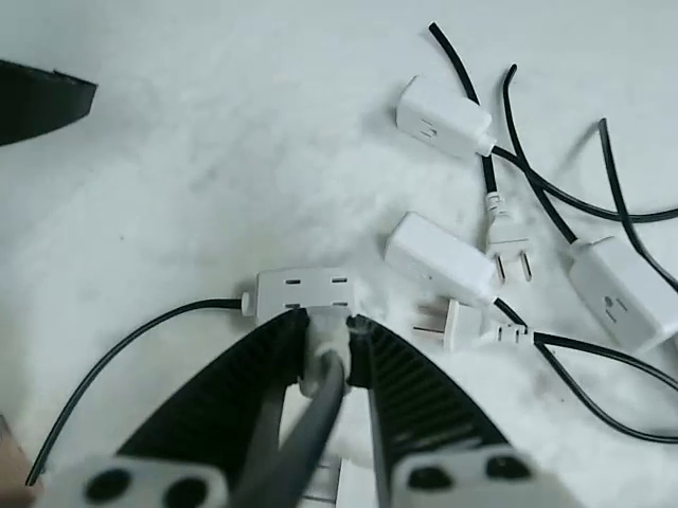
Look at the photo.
Q: Tell me the distance from the viewpoint to pixel (614, 310). Roughly is fine.
A: It's about 8 inches away.
Q: How far off is pixel (649, 157) from pixel (104, 64)? Roughly is fine.
A: Straight line: 13 inches.
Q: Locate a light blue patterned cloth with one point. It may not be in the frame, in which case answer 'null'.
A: null
Q: What's the depth of the white two-prong plug at pixel (323, 355) in this frame? Roughly is fine. It may not be in the frame, in which case answer 'null'.
A: Its depth is about 5 inches.
